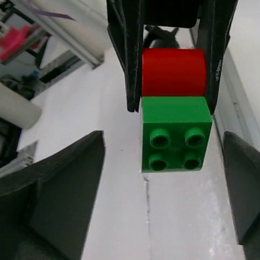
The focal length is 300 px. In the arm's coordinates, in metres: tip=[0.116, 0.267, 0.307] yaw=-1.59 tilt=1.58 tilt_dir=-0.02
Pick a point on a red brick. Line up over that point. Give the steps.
Red brick: pixel (174, 72)
Where the gripper would land: (162, 137)
Offset right in the image ≈ 0.018 m
Offset up in the image ≈ 0.021 m
Image right, in the arm's axes = (cos(yaw), sin(yaw)) = (cos(-1.59), sin(-1.59)) = (-0.019, -1.000)
Image up, in the arm's axes = (-sin(yaw), cos(yaw)) = (1.000, -0.019)
Move = offset right × image right + offset up × image up = 0.018 × (-0.019, -1.000) + 0.021 × (1.000, -0.019) = (0.021, -0.018) m
Goal = tip + move = (0.116, 0.267) + (0.021, -0.018) = (0.137, 0.249) m
Length of the move = √(0.021² + (-0.018)²) = 0.028 m
Lined up before moving (within 0.02 m)? 0.028 ≥ 0.02, so no
